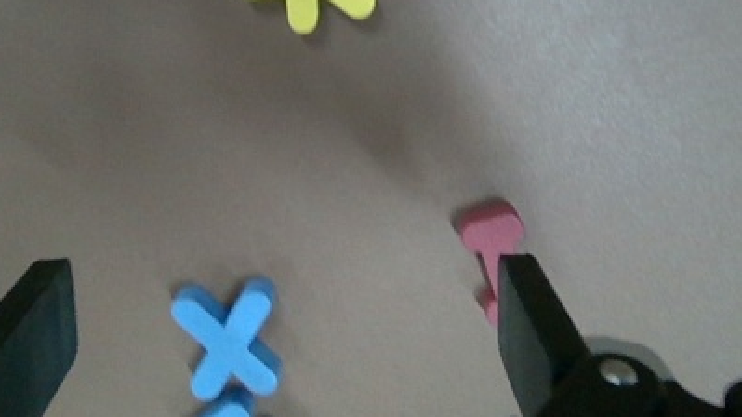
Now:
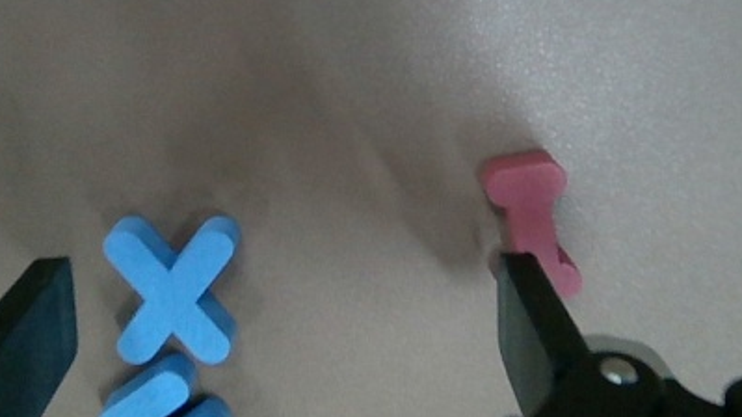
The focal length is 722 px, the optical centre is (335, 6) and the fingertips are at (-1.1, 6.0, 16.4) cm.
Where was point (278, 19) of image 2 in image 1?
[282, 123]
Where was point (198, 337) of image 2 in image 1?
[251, 375]
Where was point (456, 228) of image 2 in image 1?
[444, 272]
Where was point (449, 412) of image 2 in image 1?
out of view
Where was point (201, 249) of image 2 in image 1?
[246, 306]
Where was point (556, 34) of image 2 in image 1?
[505, 112]
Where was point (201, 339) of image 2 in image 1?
[254, 376]
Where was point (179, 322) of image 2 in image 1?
[236, 365]
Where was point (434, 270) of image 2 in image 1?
[432, 306]
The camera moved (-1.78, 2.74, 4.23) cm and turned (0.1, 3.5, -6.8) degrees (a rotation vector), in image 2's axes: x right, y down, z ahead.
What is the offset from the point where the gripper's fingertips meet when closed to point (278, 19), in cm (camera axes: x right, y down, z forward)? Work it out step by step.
In image 1: (282, 123)
Lens distortion: small
Without the rotation = (282, 123) rotated by (-0.1, -3.5, 6.8) degrees = (224, 115)
Disparity in y = 115 - 19 = 96 px
Pixels from centre = 115 - 6 = 109 px
Depth = (focal length × move down - pixels from centre × move ahead) / disparity = (722 × 2.74 - 109 × 4.23) / 96 = (1978.28 - 461.07) / 96 = 1517.21 / 96 = 15.8 cm
Right of the camera = (x - centre x) × depth / focal length = (278 - 335) × 15.8 / 722 = -1.2 cm
Down from the camera = (y - centre y) × depth / focal length = (19 - 6) × 15.8 / 722 = 0.3 cm
From the fingertips = (right, down, depth) - fingertips = (-1.2, 0.3, 15.8) - (-1.1, 6.0, 16.4) = (-0.1, -5.7, -0.6) cm
Is that point where the fingertips would close? no
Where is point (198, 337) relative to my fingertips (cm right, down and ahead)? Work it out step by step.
In image 1: (251, 375)
Lens distortion: small
Without the rotation = (251, 375) rotated by (-0.1, -3.5, 6.8) degrees = (162, 365)
Disparity in x = 162 - 198 = -36 px
Pixels from centre = 162 - 335 = -173 px
Depth = (focal length × move right - pixels from centre × move ahead) / disparity = (722 × (-1.78) - (-173) × 4.23) / (-36) = (-1285.16 - (-731.79)) / (-36) = -553.37 / (-36) = 15.4 cm
Right of the camera = (x - centre x) × depth / focal length = (198 - 335) × 15.4 / 722 = -2.9 cm
Down from the camera = (y - centre y) × depth / focal length = (337 - 6) × 15.4 / 722 = 7.1 cm
From the fingertips = (right, down, depth) - fingertips = (-2.9, 7.1, 15.4) - (-1.1, 6.0, 16.4) = (-1.8, 1.1, -1.0) cm
Is that point where the fingertips would close? maybe
